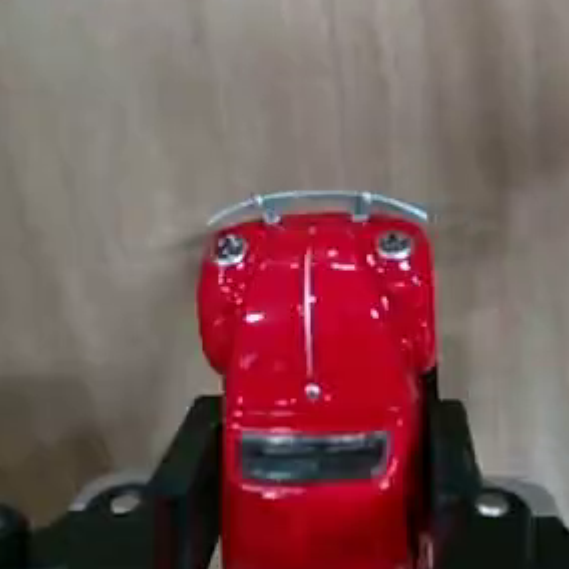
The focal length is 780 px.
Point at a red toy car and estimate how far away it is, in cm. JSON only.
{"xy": [315, 303], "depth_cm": 13.4}
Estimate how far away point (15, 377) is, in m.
0.199
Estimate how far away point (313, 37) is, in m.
0.169
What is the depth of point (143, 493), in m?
0.110
